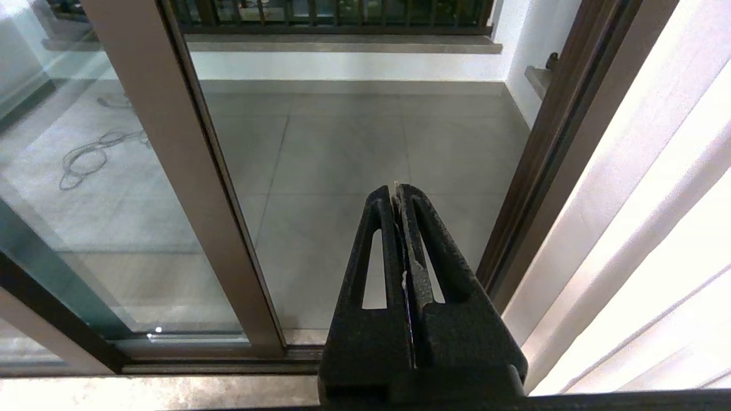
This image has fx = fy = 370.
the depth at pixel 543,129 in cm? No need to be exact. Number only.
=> 55
